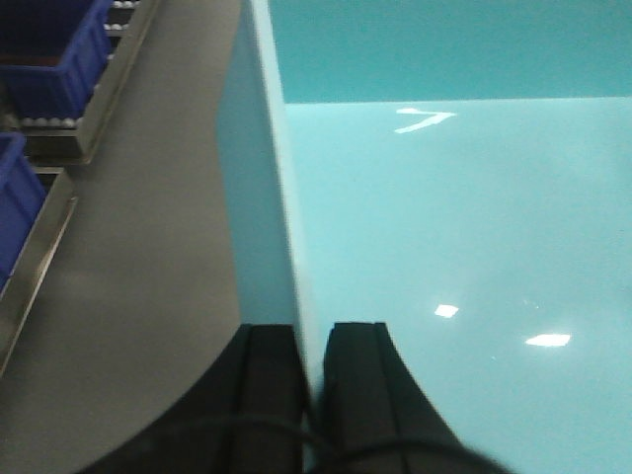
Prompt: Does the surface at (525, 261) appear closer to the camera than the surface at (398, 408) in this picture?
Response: no

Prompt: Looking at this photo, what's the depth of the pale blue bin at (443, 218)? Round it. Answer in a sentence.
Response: It's about 0.23 meters away.

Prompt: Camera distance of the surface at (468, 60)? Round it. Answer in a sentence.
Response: The camera is 0.24 meters from the surface at (468, 60).

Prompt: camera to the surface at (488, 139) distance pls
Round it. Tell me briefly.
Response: Around 0.25 meters.

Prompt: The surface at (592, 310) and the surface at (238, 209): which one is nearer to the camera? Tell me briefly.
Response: Looks like the surface at (238, 209).

